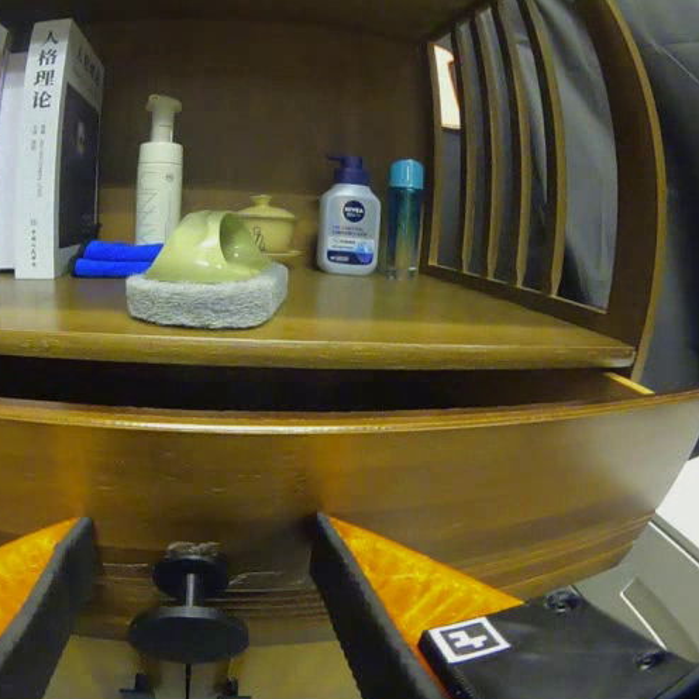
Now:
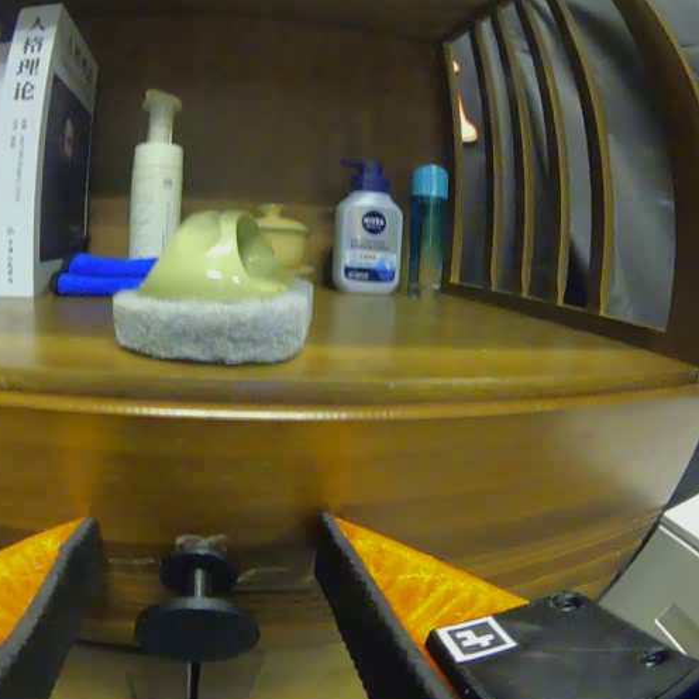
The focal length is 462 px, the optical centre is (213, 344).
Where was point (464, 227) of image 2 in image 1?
[442, 215]
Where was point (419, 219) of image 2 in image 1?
[395, 208]
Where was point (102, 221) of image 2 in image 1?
[111, 209]
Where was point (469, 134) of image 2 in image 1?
[449, 129]
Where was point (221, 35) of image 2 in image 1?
[218, 38]
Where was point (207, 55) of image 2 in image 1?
[205, 57]
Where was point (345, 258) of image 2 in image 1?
[328, 243]
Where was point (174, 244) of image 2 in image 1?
[172, 238]
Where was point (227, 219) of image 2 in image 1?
[214, 219]
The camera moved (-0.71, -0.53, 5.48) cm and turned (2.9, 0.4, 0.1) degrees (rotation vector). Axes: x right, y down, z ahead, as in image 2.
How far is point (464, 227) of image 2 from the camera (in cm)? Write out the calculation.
Match in image 1: (442, 215)
Lens distortion: too large to triangulate
Depth by eye: about 43.6 cm
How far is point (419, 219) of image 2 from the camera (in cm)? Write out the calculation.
Match in image 1: (395, 208)
Lens distortion: too large to triangulate
Depth by eye: about 38.3 cm
